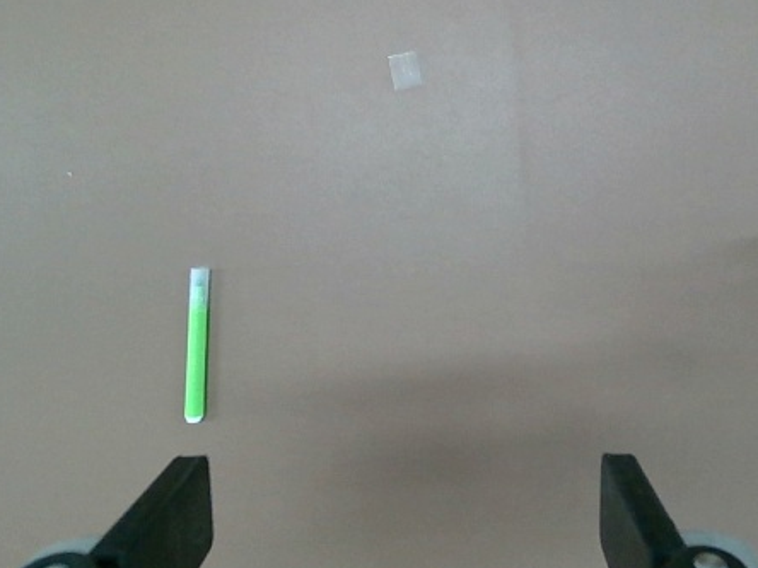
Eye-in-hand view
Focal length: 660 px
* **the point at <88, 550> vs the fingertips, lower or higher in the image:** lower
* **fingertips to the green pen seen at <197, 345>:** 17.7 inches
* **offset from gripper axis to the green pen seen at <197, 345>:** left 8.1 inches, then down 3.2 inches
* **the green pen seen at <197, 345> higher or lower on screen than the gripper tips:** higher
